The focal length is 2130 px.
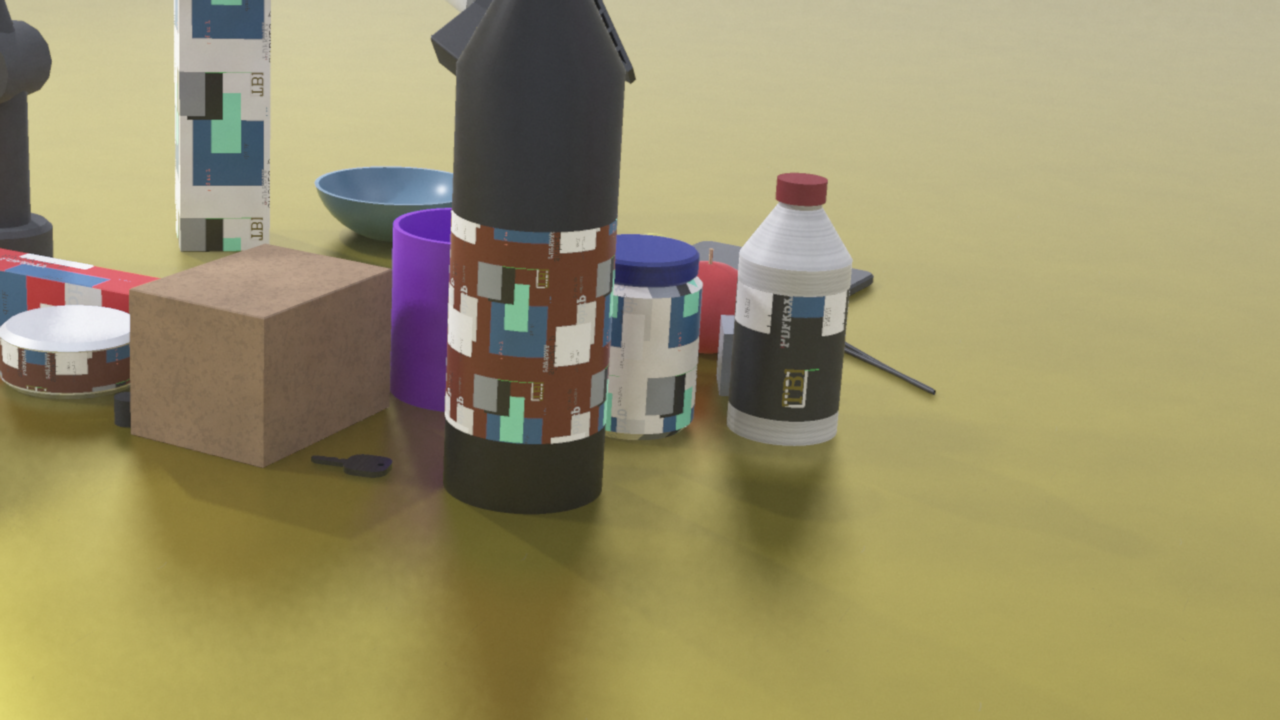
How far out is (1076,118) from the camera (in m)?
2.31

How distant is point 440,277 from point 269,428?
149 mm

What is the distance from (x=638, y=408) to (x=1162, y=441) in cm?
32.9

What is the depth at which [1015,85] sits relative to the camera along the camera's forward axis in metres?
2.49

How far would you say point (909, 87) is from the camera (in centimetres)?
243.2

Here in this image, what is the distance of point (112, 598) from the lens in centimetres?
100.5

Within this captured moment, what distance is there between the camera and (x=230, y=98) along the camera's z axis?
5.124 feet

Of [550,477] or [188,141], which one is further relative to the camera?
[188,141]

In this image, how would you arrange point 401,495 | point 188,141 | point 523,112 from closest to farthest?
1. point 523,112
2. point 401,495
3. point 188,141

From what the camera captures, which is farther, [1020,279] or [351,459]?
[1020,279]

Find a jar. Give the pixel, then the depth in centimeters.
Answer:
(653, 337), 123.1 centimeters

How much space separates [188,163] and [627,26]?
1241 mm

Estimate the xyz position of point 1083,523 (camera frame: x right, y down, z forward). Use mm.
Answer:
(244, 90, 1170)

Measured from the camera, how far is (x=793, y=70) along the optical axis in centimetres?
249.5

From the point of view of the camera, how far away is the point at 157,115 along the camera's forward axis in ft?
6.72

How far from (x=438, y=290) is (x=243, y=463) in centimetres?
16.2

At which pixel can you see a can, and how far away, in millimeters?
[66, 352], 1253 millimeters

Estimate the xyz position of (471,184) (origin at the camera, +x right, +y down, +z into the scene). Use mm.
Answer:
(-87, -90, 1094)

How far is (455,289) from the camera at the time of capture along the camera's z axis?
112.2 centimetres
